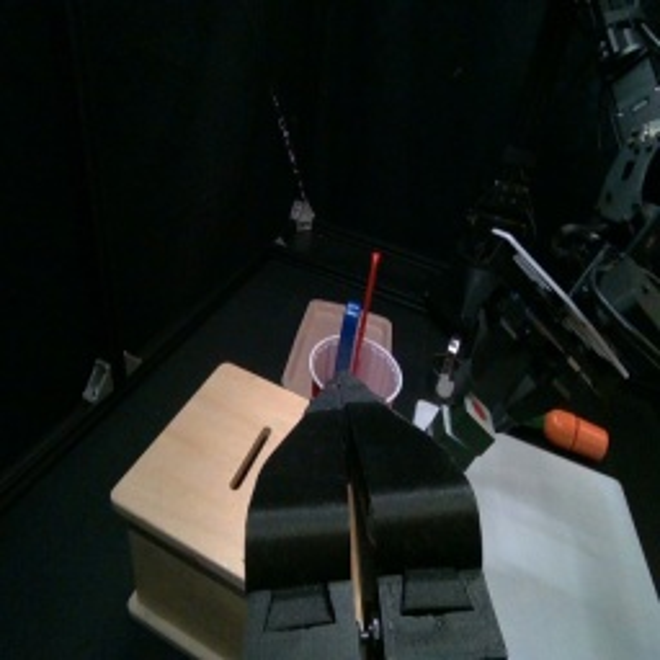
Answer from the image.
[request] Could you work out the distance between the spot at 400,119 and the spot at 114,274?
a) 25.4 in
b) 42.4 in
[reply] a)
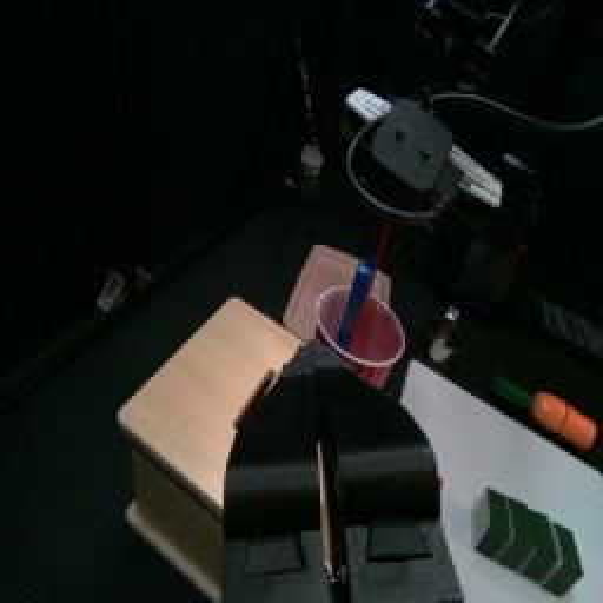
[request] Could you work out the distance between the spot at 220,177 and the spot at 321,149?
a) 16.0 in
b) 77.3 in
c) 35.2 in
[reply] a)
